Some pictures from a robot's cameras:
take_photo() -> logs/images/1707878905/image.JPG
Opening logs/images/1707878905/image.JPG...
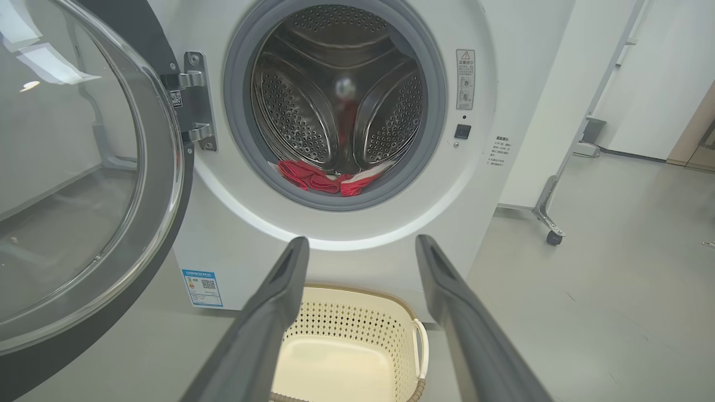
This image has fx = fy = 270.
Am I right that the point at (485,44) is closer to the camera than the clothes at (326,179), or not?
Yep
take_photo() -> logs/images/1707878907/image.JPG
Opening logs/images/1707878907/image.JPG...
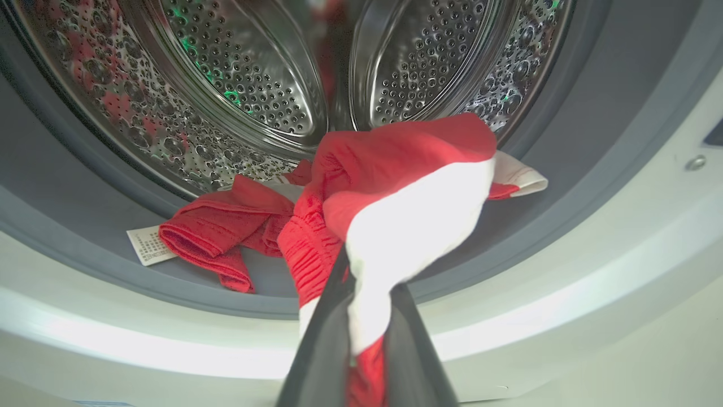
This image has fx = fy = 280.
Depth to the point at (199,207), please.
It's 16.8 centimeters away.
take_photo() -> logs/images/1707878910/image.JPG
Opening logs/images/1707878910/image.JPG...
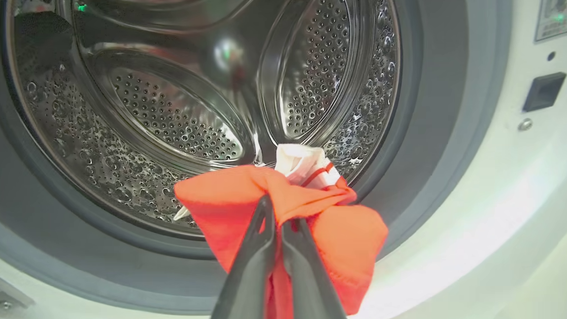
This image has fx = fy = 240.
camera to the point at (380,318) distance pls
Approximately 20.4 centimeters.
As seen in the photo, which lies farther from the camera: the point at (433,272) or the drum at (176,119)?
It would be the drum at (176,119).
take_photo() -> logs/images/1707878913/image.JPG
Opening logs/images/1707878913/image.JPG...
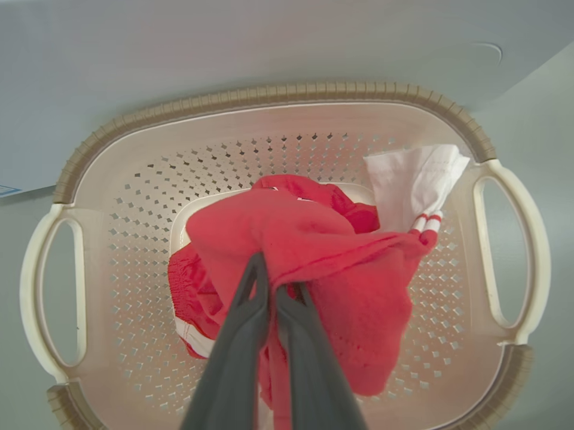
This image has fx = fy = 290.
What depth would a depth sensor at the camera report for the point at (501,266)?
Around 38.4 centimeters.
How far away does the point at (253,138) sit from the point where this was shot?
I'd say 21.8 centimeters.
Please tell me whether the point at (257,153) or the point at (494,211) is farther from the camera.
The point at (494,211), by depth.
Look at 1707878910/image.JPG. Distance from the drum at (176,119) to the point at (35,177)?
Just about 31.1 centimeters.
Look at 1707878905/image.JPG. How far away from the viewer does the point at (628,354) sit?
It's roughly 65.6 centimeters from the lens.
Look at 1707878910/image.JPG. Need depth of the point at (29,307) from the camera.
About 15.9 centimeters.
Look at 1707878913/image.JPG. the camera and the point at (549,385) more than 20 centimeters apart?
Yep
